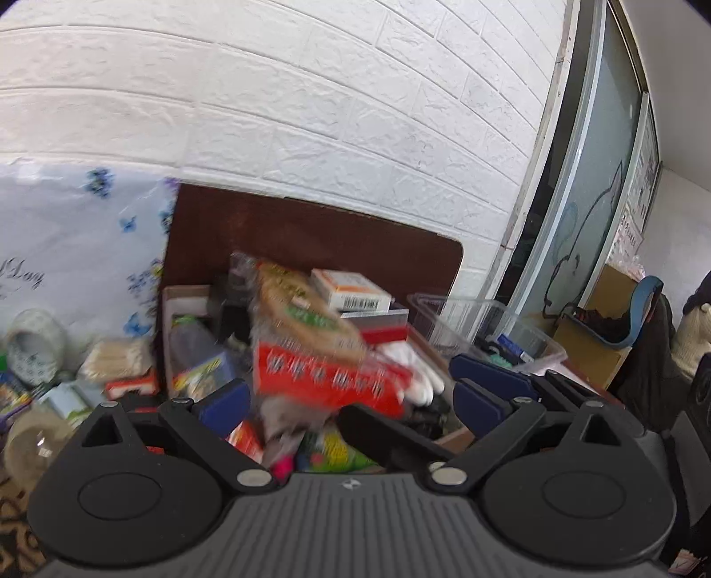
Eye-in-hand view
[request] The orange label at pixel <350, 289> vs the spot at pixel <420, 227>: is the first one nearer the camera? Format: JSON
[reply] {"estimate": true}
[request] Which is further into the scene, the spot at pixel <121, 66> or the spot at pixel <577, 134>? Format: JSON
[reply] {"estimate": "spot at pixel <577, 134>"}
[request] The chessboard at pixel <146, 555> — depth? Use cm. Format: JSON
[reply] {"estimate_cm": null}
[request] Is the cardboard box at pixel <181, 303> less than 70 cm away from where the picture was taken? Format: JSON
[reply] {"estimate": true}
